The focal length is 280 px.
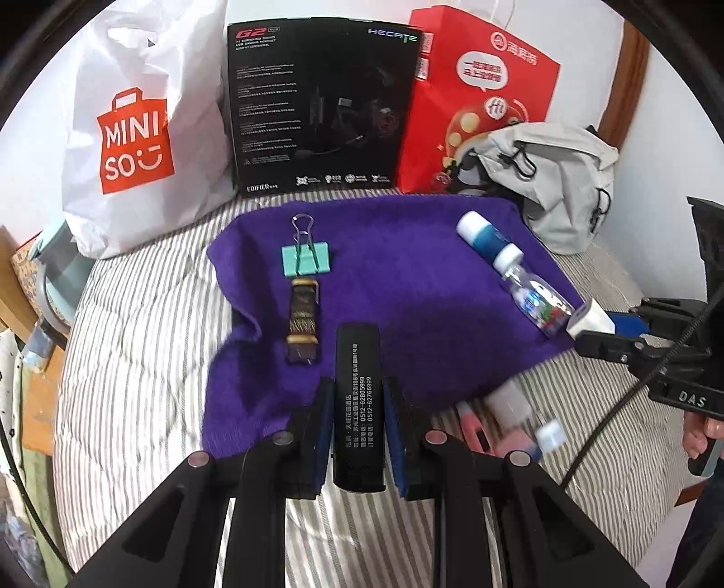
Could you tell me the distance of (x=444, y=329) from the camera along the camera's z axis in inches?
9.00

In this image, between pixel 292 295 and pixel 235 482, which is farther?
pixel 292 295

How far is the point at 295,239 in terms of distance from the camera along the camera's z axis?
0.27 m

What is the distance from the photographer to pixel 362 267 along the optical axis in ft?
0.85

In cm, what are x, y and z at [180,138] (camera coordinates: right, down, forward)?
(-16.8, -16.5, 18.3)

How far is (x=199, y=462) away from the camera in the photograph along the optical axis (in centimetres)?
6.3

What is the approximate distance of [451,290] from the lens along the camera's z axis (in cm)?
25.5

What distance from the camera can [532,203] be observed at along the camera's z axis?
0.31 m

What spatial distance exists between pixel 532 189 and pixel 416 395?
279mm

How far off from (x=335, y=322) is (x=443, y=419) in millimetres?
113

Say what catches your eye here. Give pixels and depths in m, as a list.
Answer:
- blue-and-white bottle (479, 233): 0.271 m
- white charger plug (591, 319): 0.137 m
- purple cloth (407, 290): 0.249 m
- red paper bag (479, 99): 0.240 m
- black headset box (321, 109): 0.248 m
- blurred bottle (521, 416): 0.168 m

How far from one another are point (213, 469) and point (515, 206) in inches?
15.43

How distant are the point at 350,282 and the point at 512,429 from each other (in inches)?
7.18

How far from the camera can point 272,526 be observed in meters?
0.05

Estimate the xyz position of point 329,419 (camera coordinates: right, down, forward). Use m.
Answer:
(-0.011, 0.039, 0.098)

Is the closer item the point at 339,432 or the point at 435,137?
the point at 339,432

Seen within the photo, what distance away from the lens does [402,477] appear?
2.73 inches

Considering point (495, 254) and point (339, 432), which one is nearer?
point (339, 432)
